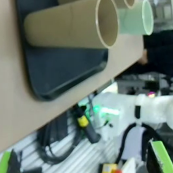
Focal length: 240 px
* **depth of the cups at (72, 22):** 14.5 in
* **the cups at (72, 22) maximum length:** 6.7 in
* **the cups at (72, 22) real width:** 2.9 in
